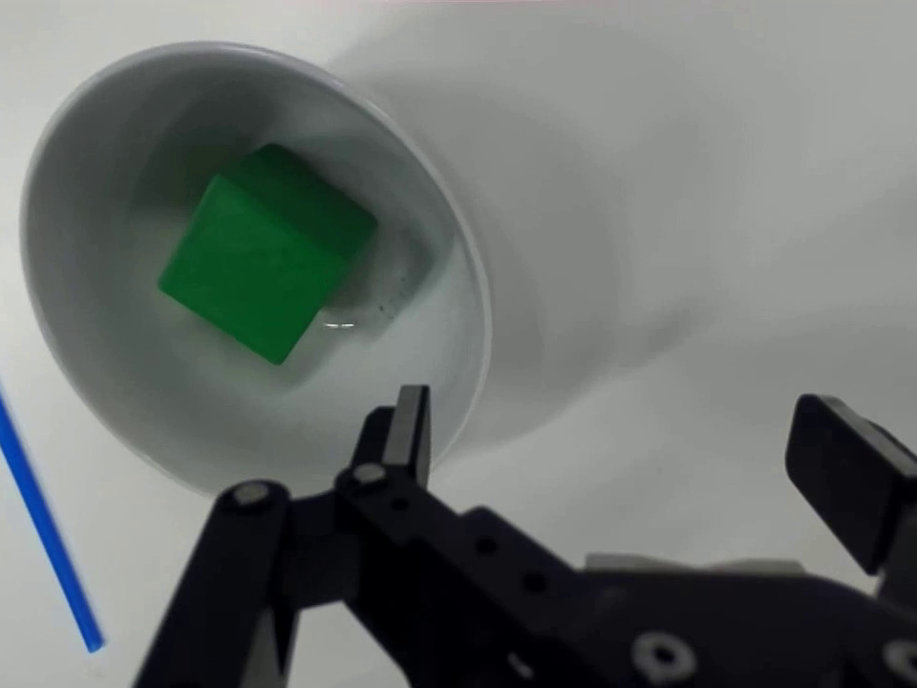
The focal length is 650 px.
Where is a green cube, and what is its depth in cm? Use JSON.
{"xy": [265, 252], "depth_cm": 22.4}
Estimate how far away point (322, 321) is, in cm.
28.6
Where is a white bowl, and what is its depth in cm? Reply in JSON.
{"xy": [94, 240], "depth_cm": 22.9}
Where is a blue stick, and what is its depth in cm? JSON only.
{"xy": [14, 459], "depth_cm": 35.9}
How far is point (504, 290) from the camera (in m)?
0.276
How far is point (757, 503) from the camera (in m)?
0.297
